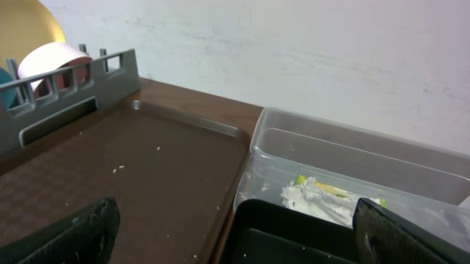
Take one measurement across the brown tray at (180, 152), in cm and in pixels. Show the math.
Actual size ≈ 28.6 cm
Edges: (19, 166), (232, 198)
Apparent size = √((232 − 19)² + (198 − 166)²) = 215 px
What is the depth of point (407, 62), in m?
0.500
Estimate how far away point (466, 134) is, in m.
0.533
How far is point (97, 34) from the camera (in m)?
0.638
